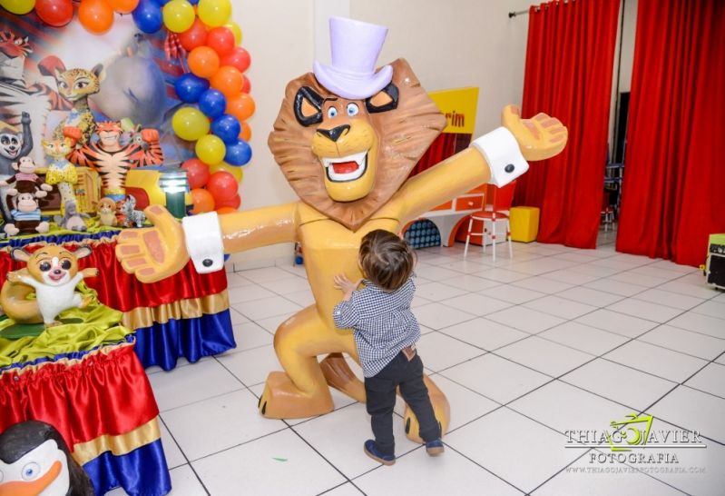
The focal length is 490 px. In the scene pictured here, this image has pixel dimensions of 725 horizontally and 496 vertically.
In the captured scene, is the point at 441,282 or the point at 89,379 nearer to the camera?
the point at 89,379

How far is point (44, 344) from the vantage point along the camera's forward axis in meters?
1.48

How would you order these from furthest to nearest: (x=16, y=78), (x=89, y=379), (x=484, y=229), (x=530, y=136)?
(x=484, y=229) > (x=16, y=78) > (x=530, y=136) > (x=89, y=379)

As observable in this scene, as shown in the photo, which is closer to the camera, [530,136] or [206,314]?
[530,136]

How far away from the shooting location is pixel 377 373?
5.29 feet

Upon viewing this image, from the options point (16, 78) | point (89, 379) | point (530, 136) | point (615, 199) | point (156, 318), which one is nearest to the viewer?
point (89, 379)

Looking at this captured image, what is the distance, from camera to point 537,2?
6.04m

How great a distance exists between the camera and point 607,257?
4836 mm

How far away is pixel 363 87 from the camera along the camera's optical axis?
5.53ft

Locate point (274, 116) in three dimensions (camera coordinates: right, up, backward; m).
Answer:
(-0.75, 1.12, -4.16)

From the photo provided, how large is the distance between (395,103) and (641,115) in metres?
3.96

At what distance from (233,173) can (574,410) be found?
2.77 m

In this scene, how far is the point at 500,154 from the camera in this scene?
5.77 ft

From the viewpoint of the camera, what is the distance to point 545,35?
5406 mm

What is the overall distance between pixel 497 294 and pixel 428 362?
1.32 meters

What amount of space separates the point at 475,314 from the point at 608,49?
11.1 feet

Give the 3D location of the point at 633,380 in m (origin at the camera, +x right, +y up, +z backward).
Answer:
(1.27, -0.62, -2.28)

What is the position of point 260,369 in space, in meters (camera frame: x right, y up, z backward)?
(-0.51, -0.60, -2.43)

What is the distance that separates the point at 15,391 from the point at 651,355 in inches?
108

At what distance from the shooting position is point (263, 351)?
8.63ft

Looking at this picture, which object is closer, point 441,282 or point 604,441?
point 604,441

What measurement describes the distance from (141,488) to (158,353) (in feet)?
3.14

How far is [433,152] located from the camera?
16.1ft
